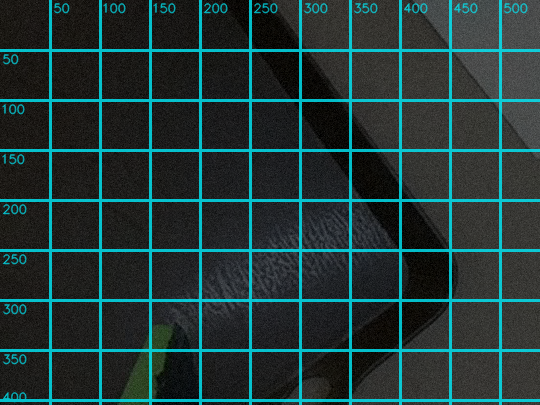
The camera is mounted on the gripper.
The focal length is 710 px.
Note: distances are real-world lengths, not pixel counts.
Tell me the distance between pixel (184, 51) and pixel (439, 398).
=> As the crow flies, pixel (184, 51) to pixel (439, 398) is 26.4 centimeters.
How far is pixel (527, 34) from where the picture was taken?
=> Seen from the camera, pixel (527, 34) lies at a depth of 46.3 centimeters.
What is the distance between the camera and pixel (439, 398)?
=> The z-distance from the camera to pixel (439, 398) is 41.1 centimeters.
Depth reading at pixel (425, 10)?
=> In camera coordinates, pixel (425, 10) has a depth of 45.9 centimeters.
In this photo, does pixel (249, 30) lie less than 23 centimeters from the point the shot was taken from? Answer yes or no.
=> no
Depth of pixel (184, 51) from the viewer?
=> Pixel (184, 51) lies at roughly 43.4 centimeters from the camera.
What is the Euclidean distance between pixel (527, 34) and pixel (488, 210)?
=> Pixel (527, 34) and pixel (488, 210) sit about 13.2 centimeters from each other.
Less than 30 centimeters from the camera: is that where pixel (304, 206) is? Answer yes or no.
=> no
